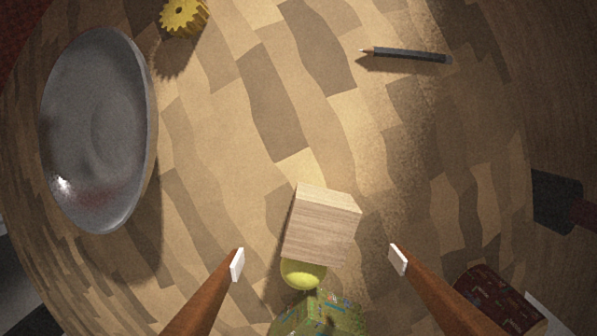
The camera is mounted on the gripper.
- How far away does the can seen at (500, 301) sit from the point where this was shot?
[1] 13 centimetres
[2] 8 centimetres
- 1
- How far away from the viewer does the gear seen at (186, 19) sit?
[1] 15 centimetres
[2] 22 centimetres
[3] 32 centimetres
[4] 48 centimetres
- 1
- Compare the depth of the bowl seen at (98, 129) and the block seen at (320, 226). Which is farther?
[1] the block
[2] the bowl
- 2
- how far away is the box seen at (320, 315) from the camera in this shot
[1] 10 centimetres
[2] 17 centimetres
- 2
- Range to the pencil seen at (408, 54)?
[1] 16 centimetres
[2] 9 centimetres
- 1
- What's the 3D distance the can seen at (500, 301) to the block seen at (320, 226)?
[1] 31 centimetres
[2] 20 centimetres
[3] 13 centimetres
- 2
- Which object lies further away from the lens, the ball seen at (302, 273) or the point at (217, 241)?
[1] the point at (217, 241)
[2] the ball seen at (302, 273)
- 1
